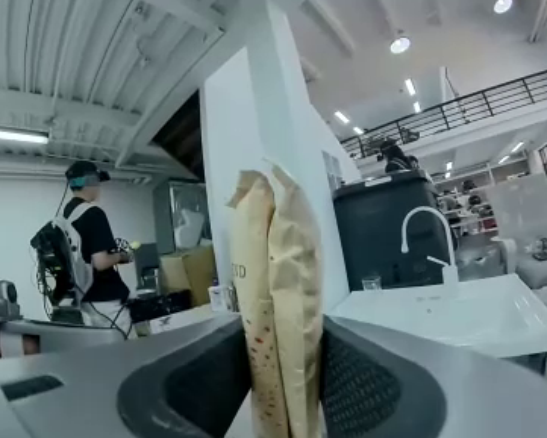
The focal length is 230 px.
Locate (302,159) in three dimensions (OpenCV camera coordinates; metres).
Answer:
(0.128, -0.264, 0.994)

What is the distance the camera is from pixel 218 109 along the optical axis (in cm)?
191.5

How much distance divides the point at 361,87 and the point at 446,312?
20.950ft

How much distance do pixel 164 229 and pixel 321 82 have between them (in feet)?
18.749

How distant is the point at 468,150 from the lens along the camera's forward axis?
13.842 feet

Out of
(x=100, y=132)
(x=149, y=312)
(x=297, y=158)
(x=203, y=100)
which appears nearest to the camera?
(x=297, y=158)

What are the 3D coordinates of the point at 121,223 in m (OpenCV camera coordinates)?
(-2.476, 0.102, 3.390)

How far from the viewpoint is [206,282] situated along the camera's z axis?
1.791 metres

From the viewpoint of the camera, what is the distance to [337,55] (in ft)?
16.747

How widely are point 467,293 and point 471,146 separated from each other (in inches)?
213.79

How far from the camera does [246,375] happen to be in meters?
0.096

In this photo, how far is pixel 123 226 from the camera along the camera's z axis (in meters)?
3.399

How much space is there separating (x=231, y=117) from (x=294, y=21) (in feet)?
13.640

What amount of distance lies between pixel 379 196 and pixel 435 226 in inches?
12.56

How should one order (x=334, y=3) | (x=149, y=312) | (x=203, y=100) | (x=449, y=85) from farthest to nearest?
(x=449, y=85)
(x=334, y=3)
(x=203, y=100)
(x=149, y=312)

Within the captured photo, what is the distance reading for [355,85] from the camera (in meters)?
5.453

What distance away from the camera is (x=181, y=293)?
1.678 m

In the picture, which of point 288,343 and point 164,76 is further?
point 164,76

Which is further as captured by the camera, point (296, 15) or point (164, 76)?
point (296, 15)

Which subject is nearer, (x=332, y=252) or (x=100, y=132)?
(x=332, y=252)

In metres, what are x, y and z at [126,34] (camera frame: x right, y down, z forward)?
(-1.267, -1.530, 1.402)

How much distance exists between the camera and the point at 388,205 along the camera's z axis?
3.473ft

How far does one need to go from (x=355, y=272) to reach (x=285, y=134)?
774 millimetres
